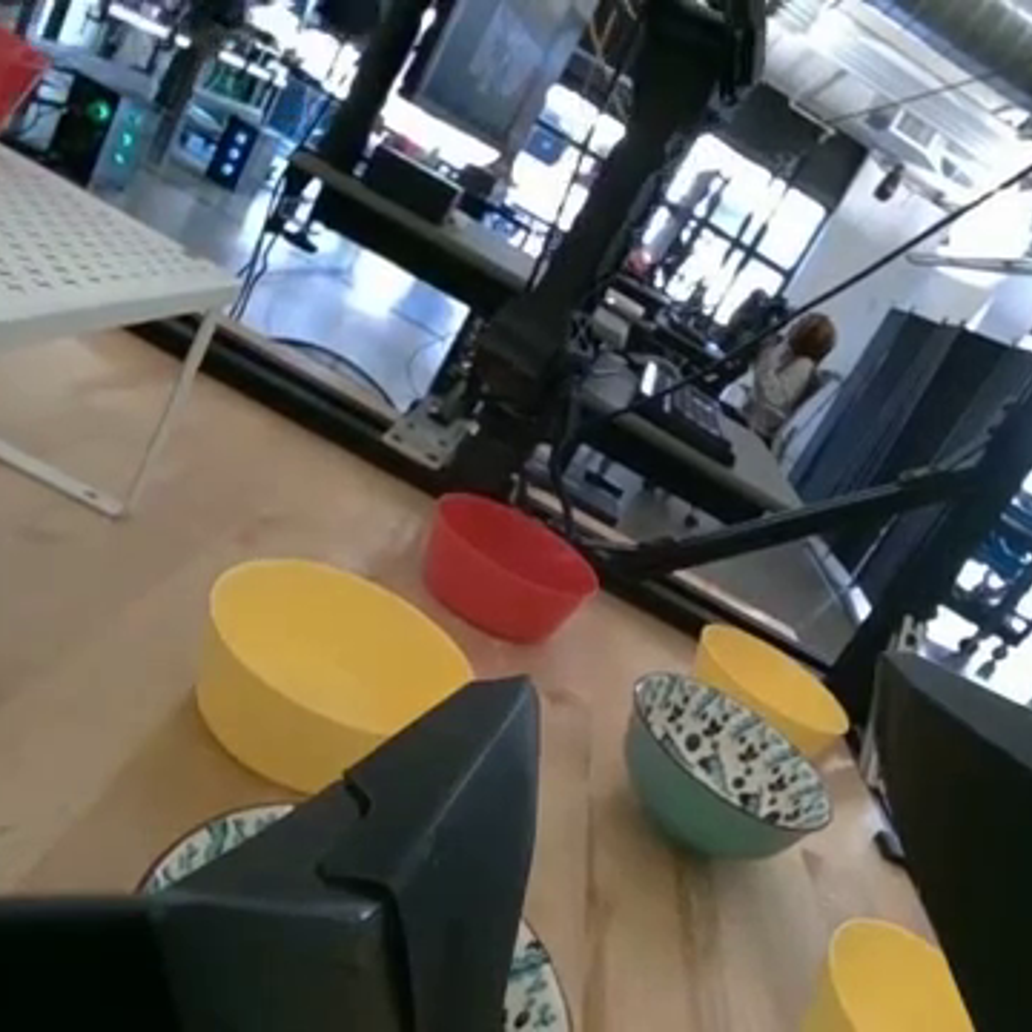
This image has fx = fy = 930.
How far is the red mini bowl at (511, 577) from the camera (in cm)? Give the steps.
Actual span ≈ 9.8 cm
Edges: (431, 536), (575, 607)
Apparent span = sqrt((575 - 431)^2 + (607 - 536)^2) = 161 px
Distance = focal length * actual span / apparent span = 930 * 9.8 / 161 = 56.6 cm
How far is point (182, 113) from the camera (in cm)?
408.4
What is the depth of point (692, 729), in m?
0.518
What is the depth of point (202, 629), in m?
0.417
